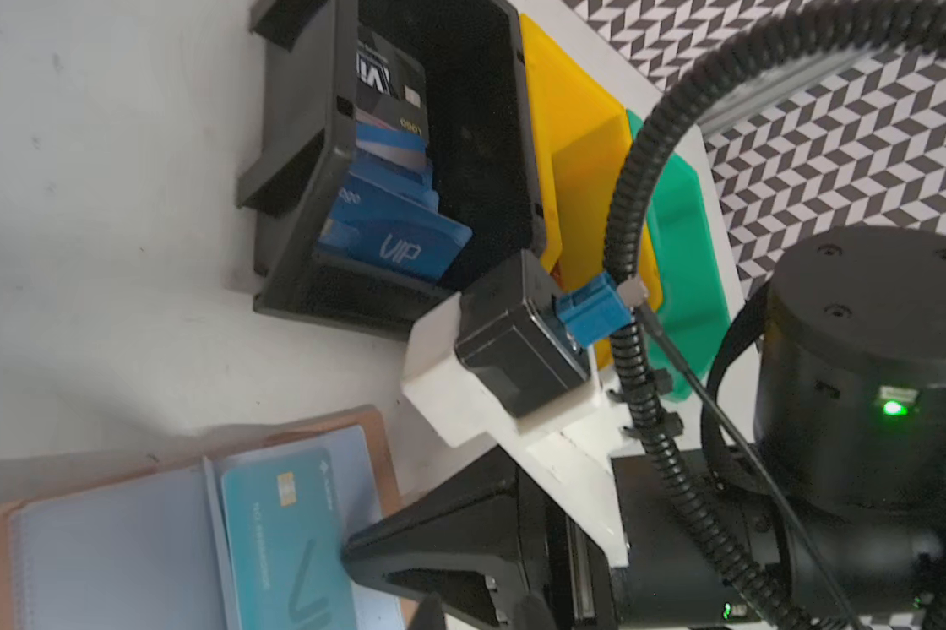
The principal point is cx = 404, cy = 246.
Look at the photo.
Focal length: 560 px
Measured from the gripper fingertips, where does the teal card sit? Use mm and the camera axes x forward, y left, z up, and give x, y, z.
119, 59, -66
